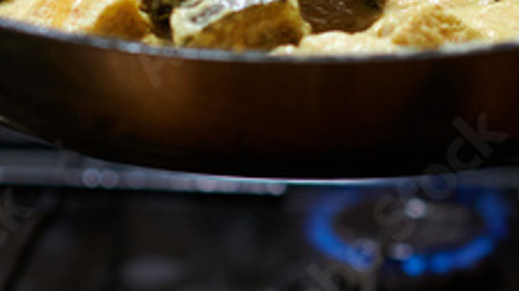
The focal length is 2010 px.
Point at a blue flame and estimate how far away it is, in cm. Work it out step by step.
Location: (418, 259)
Opposite edges: (307, 234), (506, 234)
Size in pixels = 506 − 307 = 199 px
Actual size ≈ 6.8 cm
Depth = focal length × actual size / size in pixels = 2010 × 6.8 / 199 = 68.7 cm
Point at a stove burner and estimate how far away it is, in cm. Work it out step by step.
Location: (411, 243)
Opposite edges: (307, 234), (494, 250)
Size in pixels = √((494 − 307)² + (250 − 234)²) = 188 px
Actual size ≈ 6.4 cm
Depth = focal length × actual size / size in pixels = 2010 × 6.4 / 188 = 68.4 cm
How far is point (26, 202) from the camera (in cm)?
72.0
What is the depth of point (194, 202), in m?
0.72
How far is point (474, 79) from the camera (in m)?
0.49
